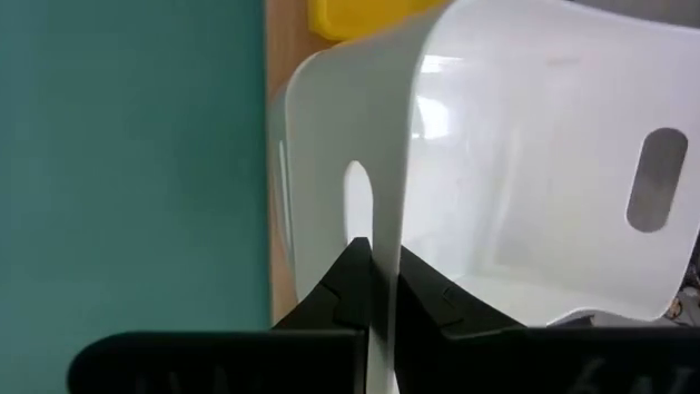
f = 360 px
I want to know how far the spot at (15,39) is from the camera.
roughly 0.210 metres

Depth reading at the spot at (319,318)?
roughly 0.061 metres

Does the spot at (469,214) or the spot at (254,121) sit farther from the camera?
the spot at (254,121)

